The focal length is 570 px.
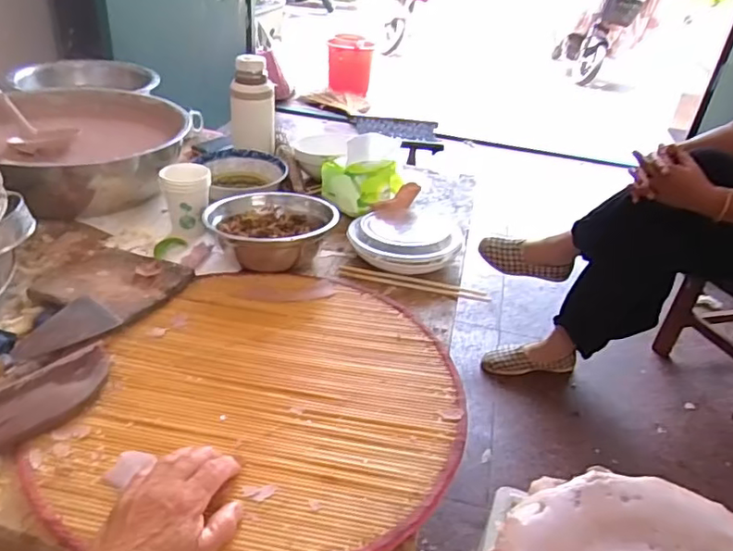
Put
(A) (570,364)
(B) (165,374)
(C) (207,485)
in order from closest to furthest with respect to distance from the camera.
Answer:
1. (C) (207,485)
2. (B) (165,374)
3. (A) (570,364)

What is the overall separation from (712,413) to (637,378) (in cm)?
16.5

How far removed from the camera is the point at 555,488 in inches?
22.00

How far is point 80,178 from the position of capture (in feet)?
2.783

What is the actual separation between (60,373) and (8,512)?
14.8 centimetres

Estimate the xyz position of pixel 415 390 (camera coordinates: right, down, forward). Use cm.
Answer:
(5.2, 12.4, 60.9)

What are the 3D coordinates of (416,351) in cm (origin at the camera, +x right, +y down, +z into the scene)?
(5.7, 8.8, 65.5)

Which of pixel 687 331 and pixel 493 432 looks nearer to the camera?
pixel 493 432

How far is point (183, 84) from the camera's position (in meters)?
2.157

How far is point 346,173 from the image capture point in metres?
0.944

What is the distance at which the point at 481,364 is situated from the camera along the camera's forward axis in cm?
136.1

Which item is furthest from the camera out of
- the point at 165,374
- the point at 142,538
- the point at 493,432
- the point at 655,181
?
the point at 493,432

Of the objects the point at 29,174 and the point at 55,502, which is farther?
the point at 29,174

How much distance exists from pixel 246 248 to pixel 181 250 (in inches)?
4.83

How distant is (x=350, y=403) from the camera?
59.6 centimetres

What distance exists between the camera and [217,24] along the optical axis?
2194 mm

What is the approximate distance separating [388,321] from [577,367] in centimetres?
82.9

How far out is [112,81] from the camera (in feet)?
3.998

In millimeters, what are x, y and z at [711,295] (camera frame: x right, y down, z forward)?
(945, 56, 1564)

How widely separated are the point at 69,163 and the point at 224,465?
23.10 inches

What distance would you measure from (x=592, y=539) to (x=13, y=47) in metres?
2.468

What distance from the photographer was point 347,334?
2.242ft

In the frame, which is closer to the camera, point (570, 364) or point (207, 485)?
point (207, 485)
